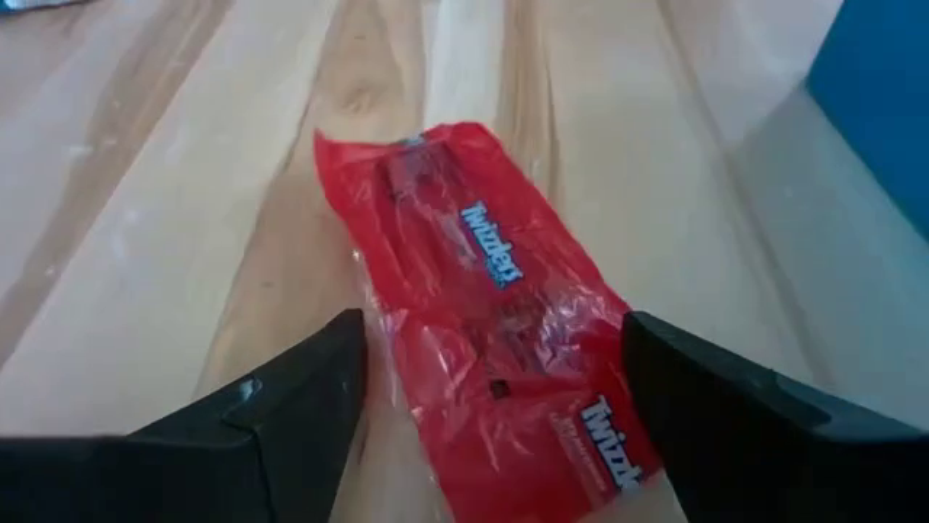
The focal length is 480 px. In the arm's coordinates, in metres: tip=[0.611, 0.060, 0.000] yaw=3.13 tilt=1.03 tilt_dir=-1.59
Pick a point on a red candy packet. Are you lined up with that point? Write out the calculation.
Red candy packet: at (501, 310)
Where the gripper would land if it went straight down: (508, 341)
Offset right in the image ≈ -0.003 m
Offset up in the image ≈ 0.001 m
Image right, in the arm's axes = (cos(yaw), sin(yaw)) = (cos(3.13), sin(3.13)) = (-1.000, 0.012)
Image up, in the arm's axes = (-sin(yaw), cos(yaw)) = (-0.012, -1.000)
Move = offset right · image right + offset up · image up = -0.003 · (-1.000, 0.012) + 0.001 · (-0.012, -1.000) = (0.003, -0.001) m
New position = tip + move = (0.611, 0.060) + (0.003, -0.001) = (0.614, 0.059) m
Distance to move = √(0.003² + (-0.001)²) = 0.003 m
Lined up (within 0.02 m)? 0.003 < 0.02, so yes
